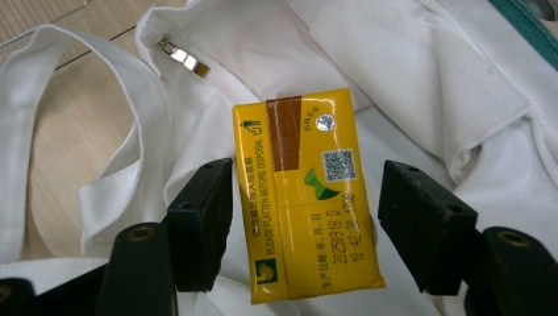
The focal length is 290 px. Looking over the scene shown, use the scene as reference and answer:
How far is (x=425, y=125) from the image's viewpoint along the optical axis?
0.596 feet

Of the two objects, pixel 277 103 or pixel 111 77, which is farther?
pixel 111 77

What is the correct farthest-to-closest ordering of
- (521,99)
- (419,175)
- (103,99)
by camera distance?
(103,99) → (521,99) → (419,175)

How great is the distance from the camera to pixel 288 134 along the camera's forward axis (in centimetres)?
9.2

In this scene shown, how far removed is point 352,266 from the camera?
0.08 m

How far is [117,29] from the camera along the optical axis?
0.22 metres

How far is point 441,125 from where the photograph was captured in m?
0.18

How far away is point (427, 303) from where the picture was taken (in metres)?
0.18

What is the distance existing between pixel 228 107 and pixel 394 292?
0.521 feet

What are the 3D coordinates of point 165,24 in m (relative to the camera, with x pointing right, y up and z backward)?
(-0.064, 0.075, -0.159)

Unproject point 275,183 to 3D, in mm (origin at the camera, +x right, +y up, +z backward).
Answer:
(-1, -8, -89)

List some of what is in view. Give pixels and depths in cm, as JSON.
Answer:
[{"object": "white cloth bag", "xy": [421, 79], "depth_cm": 17.7}, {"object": "yellow drink carton", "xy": [305, 198], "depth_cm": 8.8}]

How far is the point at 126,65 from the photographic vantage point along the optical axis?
0.470 feet

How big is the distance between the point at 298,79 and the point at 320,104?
3.83 inches

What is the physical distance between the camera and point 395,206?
91 mm

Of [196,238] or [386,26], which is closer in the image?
[196,238]

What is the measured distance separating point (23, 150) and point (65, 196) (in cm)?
4.2

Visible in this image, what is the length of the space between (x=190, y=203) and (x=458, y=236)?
2.53 inches
